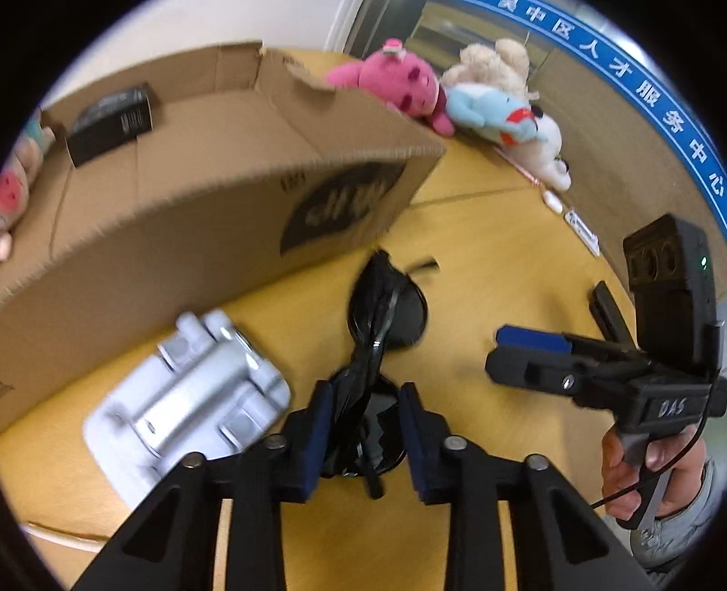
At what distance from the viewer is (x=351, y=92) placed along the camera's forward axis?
0.17 metres

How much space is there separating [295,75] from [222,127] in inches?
3.58

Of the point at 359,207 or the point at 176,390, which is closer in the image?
the point at 176,390

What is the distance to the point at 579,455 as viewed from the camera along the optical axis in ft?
0.56

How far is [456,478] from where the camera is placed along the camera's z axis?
6.5cm

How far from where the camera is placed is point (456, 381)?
0.554 feet

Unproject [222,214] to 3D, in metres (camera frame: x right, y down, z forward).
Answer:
(-0.053, -0.035, 0.088)

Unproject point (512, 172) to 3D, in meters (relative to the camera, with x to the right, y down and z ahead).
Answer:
(0.259, -0.243, 0.403)

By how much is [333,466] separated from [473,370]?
114 millimetres

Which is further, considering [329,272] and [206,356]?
[329,272]

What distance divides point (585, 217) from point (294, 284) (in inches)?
24.77

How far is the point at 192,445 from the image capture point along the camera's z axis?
3.84 inches

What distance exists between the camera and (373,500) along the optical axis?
118mm

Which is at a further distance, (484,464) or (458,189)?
(458,189)

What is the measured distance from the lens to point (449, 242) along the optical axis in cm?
23.3

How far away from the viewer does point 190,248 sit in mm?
91

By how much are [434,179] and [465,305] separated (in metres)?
0.16

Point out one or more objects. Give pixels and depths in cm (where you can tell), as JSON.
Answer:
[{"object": "small white tag", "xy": [581, 227], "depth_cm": 39.2}, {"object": "cardboard box", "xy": [191, 200], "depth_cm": 7.2}, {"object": "black carton", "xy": [113, 123]}, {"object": "grey phone stand", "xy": [191, 396], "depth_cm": 10.4}]
